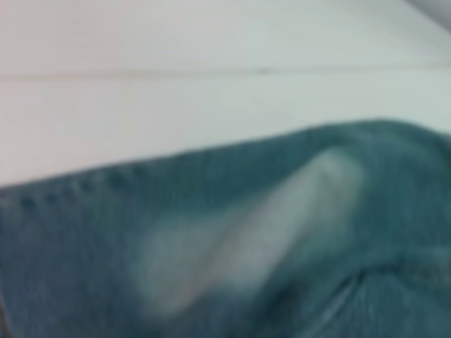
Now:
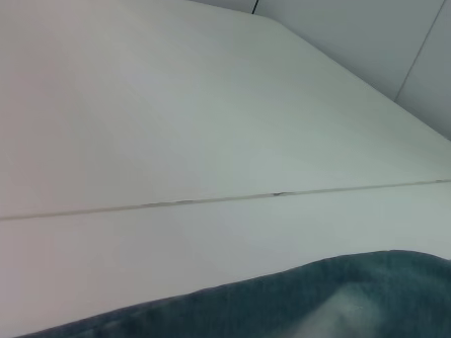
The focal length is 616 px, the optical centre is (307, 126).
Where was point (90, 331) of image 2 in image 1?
[75, 183]
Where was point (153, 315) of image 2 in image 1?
[138, 170]
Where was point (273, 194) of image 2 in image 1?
[260, 69]
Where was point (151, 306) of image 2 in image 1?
[136, 162]
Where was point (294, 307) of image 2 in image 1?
[278, 167]
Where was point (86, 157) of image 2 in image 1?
[67, 25]
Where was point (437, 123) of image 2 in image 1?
[430, 9]
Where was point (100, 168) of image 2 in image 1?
[82, 36]
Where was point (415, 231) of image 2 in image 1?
[402, 108]
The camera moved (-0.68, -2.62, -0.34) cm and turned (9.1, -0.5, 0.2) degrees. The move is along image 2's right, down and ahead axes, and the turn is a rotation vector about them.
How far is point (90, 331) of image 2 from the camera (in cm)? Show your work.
In image 1: (75, 183)
Lens distortion: small
Corrected for the turn = (75, 183) rotated by (-9.1, 0.5, -0.2) degrees = (75, 284)
Disparity in y = 284 − 331 = -47 px
Pixels from centre = 284 − 126 = 158 px
Depth = (focal length × move down − pixels from centre × move ahead) ÷ disparity = (616 × (-2.62) − 158 × (-0.34)) ÷ (-47) = (-1613.92 − (-53.72)) ÷ (-47) = -1560.2 ÷ (-47) = 33.2 cm
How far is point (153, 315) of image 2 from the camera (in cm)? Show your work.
In image 1: (138, 170)
Lens distortion: small
Corrected for the turn = (138, 170) rotated by (-9.1, 0.5, -0.2) degrees = (140, 271)
Disparity in y = 271 − 315 = -44 px
Pixels from centre = 271 − 126 = 145 px
Depth = (focal length × move down − pixels from centre × move ahead) ÷ disparity = (616 × (-2.62) − 145 × (-0.34)) ÷ (-44) = (-1613.92 − (-49.3)) ÷ (-44) = -1564.62 ÷ (-44) = 35.6 cm
